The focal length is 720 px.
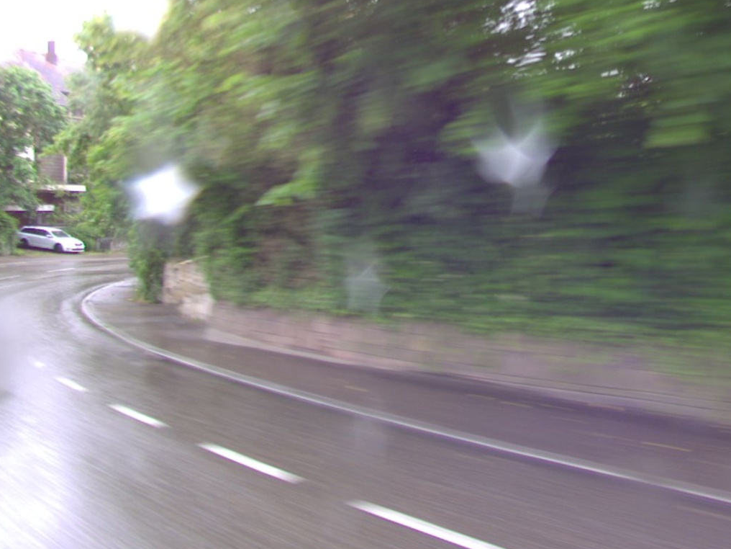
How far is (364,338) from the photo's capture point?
9.25m

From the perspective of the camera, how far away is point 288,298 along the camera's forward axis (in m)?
10.5

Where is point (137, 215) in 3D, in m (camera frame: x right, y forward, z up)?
(-5.08, 16.62, 1.32)

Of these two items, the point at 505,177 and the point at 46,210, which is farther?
the point at 46,210

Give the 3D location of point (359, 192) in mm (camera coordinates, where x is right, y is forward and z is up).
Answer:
(-65, 10142, 1129)

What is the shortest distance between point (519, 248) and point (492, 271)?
0.39 m

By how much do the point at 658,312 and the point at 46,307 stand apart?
16045mm

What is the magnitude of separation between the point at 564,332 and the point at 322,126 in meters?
3.85

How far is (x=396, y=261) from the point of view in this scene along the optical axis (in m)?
8.53

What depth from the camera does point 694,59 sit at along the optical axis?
4924 mm

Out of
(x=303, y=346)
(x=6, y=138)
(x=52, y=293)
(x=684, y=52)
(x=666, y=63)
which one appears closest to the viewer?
(x=684, y=52)

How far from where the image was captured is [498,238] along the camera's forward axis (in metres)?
7.29

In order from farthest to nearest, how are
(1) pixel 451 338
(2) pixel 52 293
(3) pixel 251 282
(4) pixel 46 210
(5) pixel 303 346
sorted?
1. (4) pixel 46 210
2. (2) pixel 52 293
3. (3) pixel 251 282
4. (5) pixel 303 346
5. (1) pixel 451 338

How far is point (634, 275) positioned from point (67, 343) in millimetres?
9322

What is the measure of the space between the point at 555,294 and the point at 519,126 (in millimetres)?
1952

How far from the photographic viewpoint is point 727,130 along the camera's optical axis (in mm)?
5092

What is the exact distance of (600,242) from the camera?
6384 millimetres

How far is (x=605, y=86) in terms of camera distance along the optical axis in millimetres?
4959

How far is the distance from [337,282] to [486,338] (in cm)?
277

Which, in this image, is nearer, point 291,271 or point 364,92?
point 364,92

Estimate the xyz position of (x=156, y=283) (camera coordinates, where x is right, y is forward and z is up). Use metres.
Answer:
(-5.29, 18.99, -0.19)

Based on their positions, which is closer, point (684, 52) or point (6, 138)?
point (684, 52)

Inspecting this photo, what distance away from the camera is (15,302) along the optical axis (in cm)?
1998
